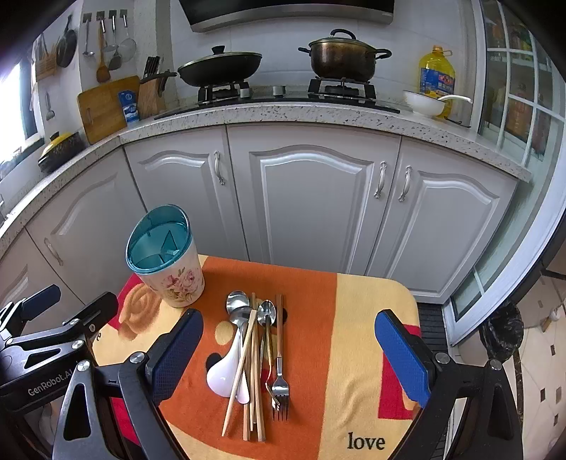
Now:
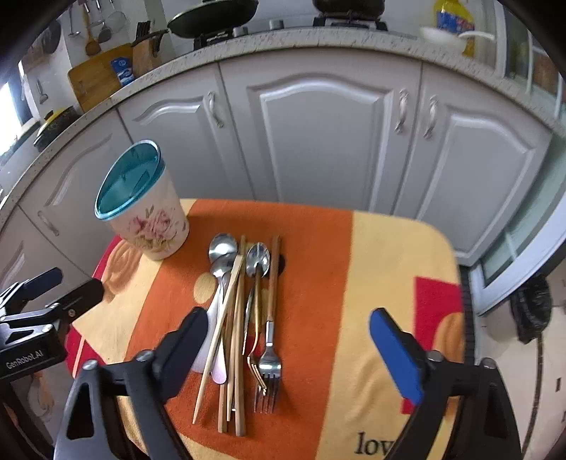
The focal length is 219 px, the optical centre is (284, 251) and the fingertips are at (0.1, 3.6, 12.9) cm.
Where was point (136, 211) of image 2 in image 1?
[171, 271]
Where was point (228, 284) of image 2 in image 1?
[246, 331]
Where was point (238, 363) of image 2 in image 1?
[257, 388]
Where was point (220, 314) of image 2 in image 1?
[241, 354]
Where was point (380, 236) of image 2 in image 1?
[358, 293]
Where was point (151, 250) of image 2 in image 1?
[175, 300]
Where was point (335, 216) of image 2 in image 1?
[323, 278]
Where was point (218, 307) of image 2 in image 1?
[239, 348]
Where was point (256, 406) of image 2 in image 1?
[272, 418]
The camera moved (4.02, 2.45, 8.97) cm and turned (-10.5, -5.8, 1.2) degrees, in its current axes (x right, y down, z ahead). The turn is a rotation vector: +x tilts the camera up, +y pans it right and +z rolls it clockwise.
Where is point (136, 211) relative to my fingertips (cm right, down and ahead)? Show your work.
In image 1: (171, 271)
Lens distortion: too large to triangulate
Depth: about 20.8 cm
Right of the camera: about -17.2 cm
Down from the camera: about -4.6 cm
Offset = (right, down, depth) - fingertips = (-17.2, -4.6, 20.8) - (0.1, 3.6, 12.9) = (-17.3, -8.2, 7.9) cm
If I closed now, would that point be between the fingertips? no
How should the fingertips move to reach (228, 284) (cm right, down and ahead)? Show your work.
In image 1: (246, 331)
Lens distortion: small
Corrected for the turn = (246, 331) rotated by (10.5, 5.8, -1.2) degrees = (271, 288)
Parallax in x = 271 - 228 = 43 px
Pixels from centre = 271 - 284 = -13 px
Depth = (focal length * move right - pixels from centre * move ahead) / parallax = (219 * 4.02 - (-13) * 8.97) / 43 = (880.38 - (-116.61)) / 43 = 996.99 / 43 = 23.2 cm
Right of the camera: about -6.2 cm
Down from the camera: about 3.6 cm
Offset = (right, down, depth) - fingertips = (-6.2, 3.6, 23.2) - (0.1, 3.6, 12.9) = (-6.3, 0.0, 10.3) cm
If I closed now, would that point be between the fingertips? no
